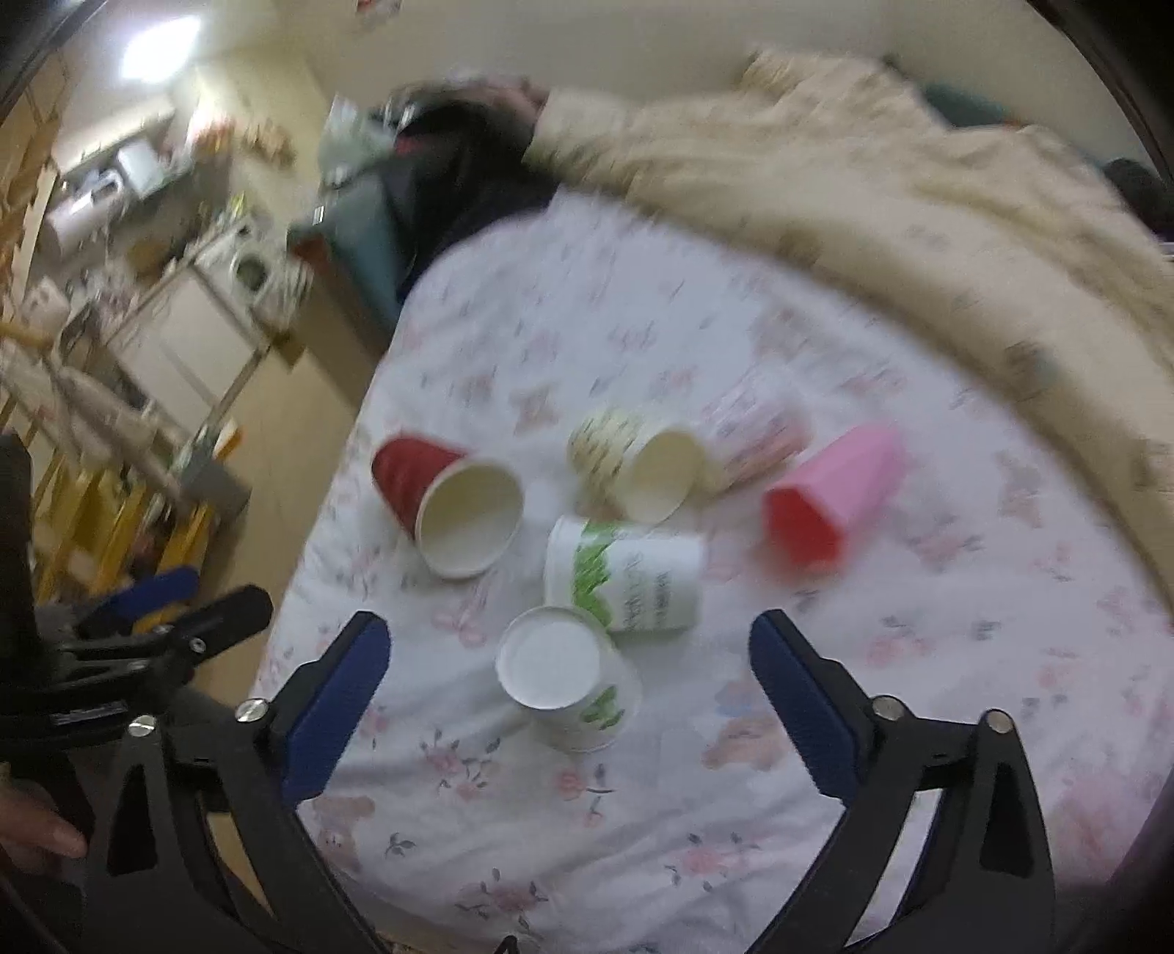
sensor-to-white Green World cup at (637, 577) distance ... 8.9in.
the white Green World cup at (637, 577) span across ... 3.2in.
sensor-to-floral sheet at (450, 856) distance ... 7.4in.
